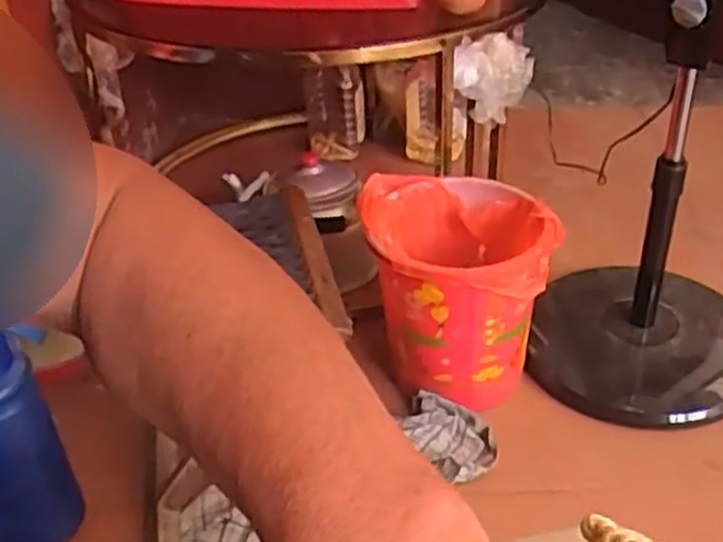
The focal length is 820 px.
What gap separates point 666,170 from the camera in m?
1.051

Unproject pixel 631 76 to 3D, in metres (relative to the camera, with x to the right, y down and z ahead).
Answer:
(0.644, -0.465, 1.901)

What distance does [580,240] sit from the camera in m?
1.639

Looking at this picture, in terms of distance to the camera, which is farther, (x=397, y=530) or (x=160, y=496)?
(x=160, y=496)

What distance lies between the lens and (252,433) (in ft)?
0.919

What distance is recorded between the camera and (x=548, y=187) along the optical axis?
167.0 centimetres

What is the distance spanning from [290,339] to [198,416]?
0.141 feet

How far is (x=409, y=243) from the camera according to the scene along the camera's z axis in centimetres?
119.1

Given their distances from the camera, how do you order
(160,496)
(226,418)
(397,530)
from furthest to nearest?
(160,496), (226,418), (397,530)

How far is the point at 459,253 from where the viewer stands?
116.9cm

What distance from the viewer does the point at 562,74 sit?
7.580 feet

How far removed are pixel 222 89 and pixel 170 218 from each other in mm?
1676

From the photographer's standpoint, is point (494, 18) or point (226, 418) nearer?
point (226, 418)

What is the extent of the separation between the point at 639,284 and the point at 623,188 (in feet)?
1.250

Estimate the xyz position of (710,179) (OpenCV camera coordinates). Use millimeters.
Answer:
(707, -186, 1596)

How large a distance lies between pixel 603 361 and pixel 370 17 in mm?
608

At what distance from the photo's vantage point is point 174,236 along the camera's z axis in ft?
1.185

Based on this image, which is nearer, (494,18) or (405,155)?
(494,18)

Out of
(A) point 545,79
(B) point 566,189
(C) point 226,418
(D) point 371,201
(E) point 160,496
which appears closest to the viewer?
(C) point 226,418

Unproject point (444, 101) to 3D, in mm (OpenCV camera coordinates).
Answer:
(126, -252, 1214)

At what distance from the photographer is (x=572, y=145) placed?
1625mm

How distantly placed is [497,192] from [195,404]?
868 millimetres

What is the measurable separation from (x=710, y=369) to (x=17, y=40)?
1.099 meters
